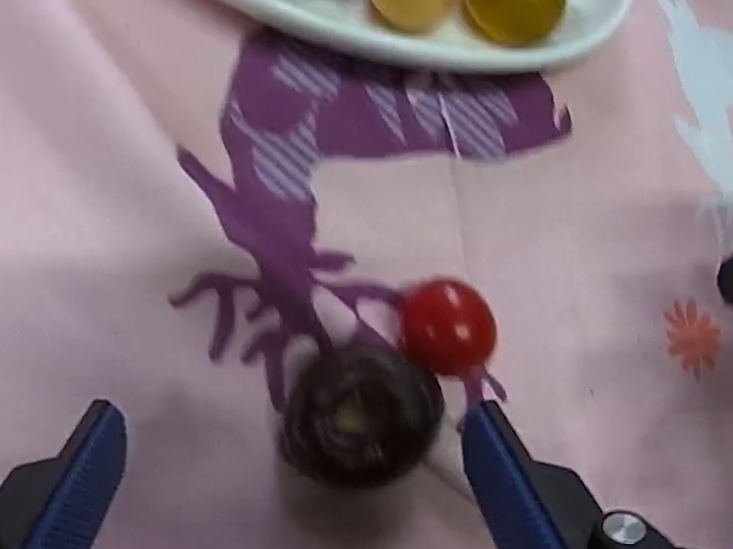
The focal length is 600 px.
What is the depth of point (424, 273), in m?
0.19
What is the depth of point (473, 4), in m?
0.21
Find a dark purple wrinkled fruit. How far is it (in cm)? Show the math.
Position in the image: (365, 414)
Edges: (291, 393), (433, 440)
Size in pixels = sqrt((433 - 291)^2 + (440 - 393)^2) = 150 px
Physical size: about 4.0 cm
Depth = focal length * physical size / size in pixels = 600 * 4.0 / 150 = 16.0 cm
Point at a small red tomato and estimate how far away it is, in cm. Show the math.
Position in the image: (445, 322)
Edges: (448, 278), (448, 375)
Size in pixels = 375 - 278 = 97 px
Physical size: about 2.8 cm
Depth = focal length * physical size / size in pixels = 600 * 2.8 / 97 = 17.3 cm
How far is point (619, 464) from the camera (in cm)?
18.0
